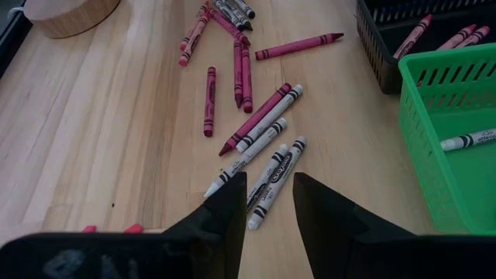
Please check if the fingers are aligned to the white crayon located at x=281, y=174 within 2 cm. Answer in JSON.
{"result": false}
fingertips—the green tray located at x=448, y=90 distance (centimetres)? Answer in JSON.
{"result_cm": 15.9}
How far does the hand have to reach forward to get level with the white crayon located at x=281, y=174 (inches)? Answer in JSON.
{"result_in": 3.0}
